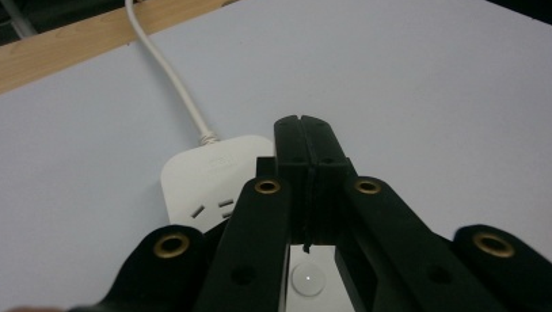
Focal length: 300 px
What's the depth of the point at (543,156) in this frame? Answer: about 22.8 cm
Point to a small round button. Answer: (309,280)
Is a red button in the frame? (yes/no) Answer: no
